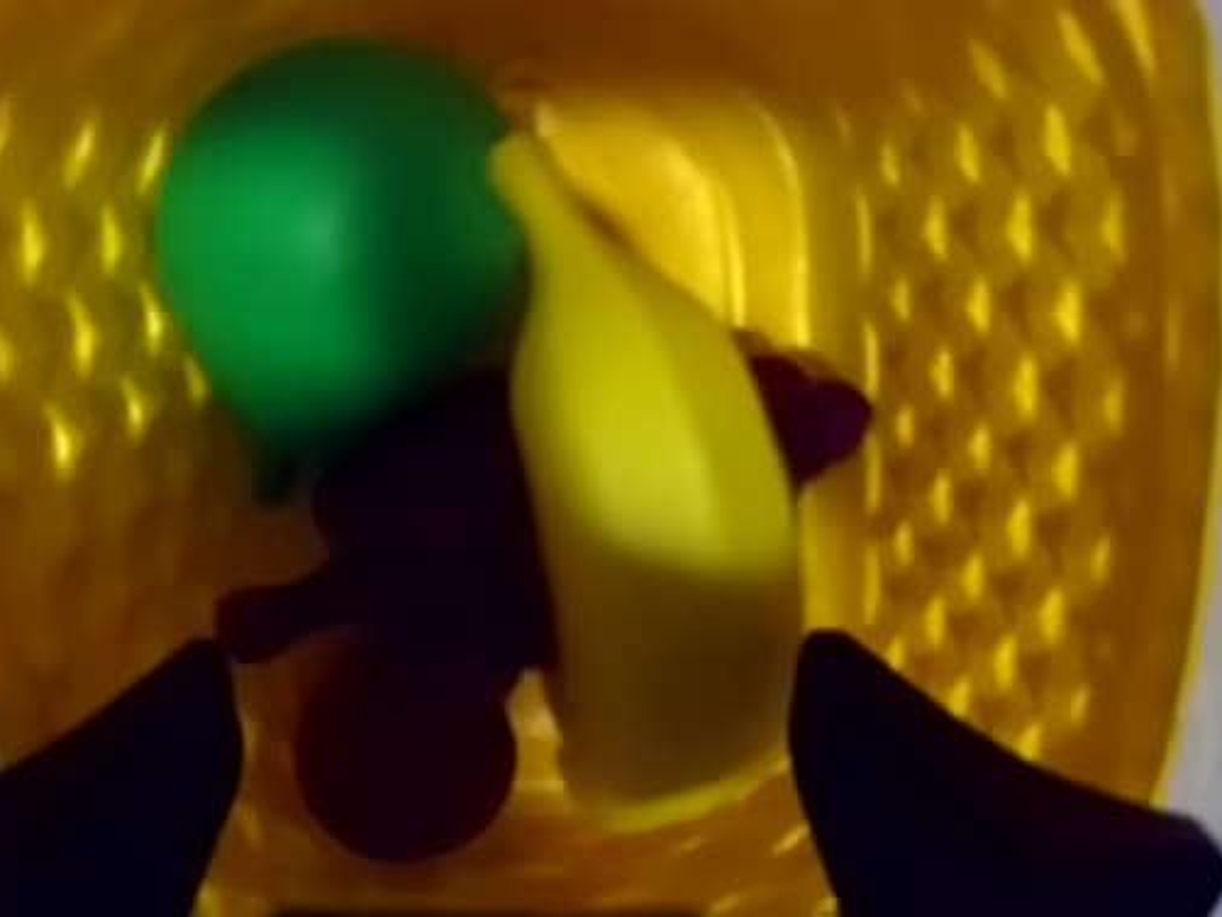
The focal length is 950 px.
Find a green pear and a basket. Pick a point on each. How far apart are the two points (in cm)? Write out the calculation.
Green pear: at (332, 230), depth ~ 12.9 cm
Basket: at (998, 293), depth ~ 16.3 cm
Difference in the image plane ~ 11.5 cm
Depth difference = 16.3 - 12.9 = 3.4 cm
Straight-line distance = sqrt(difference in the image plane**2 + depth difference**2) = sqrt(11.5**2 + 3.4**2) = 12.0 cm
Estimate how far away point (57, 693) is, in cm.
11.6
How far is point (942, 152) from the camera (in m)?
0.162
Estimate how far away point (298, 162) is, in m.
0.128
